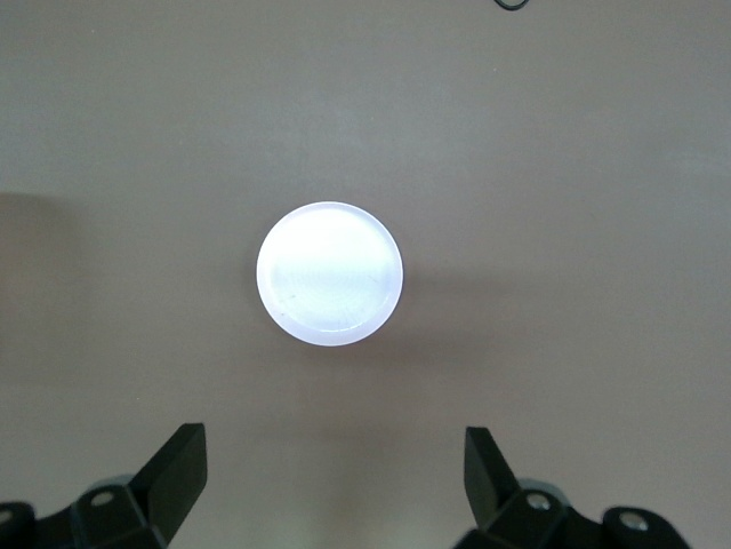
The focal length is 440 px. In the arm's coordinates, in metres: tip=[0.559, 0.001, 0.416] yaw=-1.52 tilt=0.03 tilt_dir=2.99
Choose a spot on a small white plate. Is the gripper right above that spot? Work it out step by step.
Small white plate: at (328, 265)
Where the gripper would land: (358, 277)
Gap right in the image ≈ -0.038 m
Gap up in the image ≈ 0.016 m
Image right, in the arm's axes = (cos(yaw), sin(yaw)) = (cos(-1.52), sin(-1.52)) = (0.051, -0.999)
Image up, in the arm's axes = (-sin(yaw), cos(yaw)) = (0.999, 0.051)
Move = gap right × image right + gap up × image up = -0.038 × (0.051, -0.999) + 0.016 × (0.999, 0.051) = (0.014, 0.039) m
Goal = tip + move = (0.559, 0.001) + (0.014, 0.039) = (0.573, 0.040) m
Distance to move = √(0.014² + 0.039²) = 0.041 m
Lined up (within 0.02 m)? 0.041 ≥ 0.02, so no
